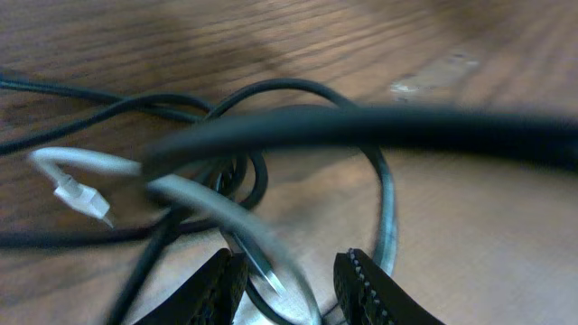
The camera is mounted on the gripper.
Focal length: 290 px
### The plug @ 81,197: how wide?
11 millimeters

